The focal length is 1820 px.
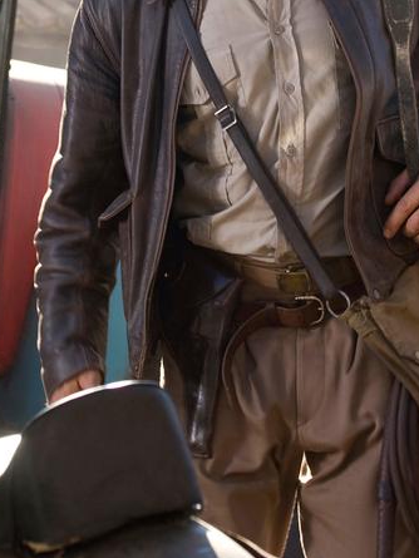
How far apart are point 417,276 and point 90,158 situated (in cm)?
65

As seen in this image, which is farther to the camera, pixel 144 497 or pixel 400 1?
pixel 400 1

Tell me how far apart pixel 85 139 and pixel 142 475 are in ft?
5.40

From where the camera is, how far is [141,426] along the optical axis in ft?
5.77

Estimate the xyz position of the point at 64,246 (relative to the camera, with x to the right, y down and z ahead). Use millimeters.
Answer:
(-265, -60, 3325)

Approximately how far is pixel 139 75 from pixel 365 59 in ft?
1.39

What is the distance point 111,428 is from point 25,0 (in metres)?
13.1

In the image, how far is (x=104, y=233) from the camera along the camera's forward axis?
336 centimetres

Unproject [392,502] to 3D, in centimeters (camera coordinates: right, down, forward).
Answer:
(31, 38, 311)

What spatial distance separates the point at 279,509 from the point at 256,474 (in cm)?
11

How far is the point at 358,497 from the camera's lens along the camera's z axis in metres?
3.15

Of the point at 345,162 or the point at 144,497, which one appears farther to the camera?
the point at 345,162

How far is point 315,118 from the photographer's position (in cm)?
308

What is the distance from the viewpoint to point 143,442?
5.76 feet

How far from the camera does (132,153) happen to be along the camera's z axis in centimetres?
321

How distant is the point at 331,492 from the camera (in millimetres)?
3193

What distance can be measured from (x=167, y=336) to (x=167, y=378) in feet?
0.29

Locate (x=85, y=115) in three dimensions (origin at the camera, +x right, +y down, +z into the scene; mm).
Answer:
(-226, -298, 3315)

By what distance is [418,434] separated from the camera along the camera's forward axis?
315 centimetres

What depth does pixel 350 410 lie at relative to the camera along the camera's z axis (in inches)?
124
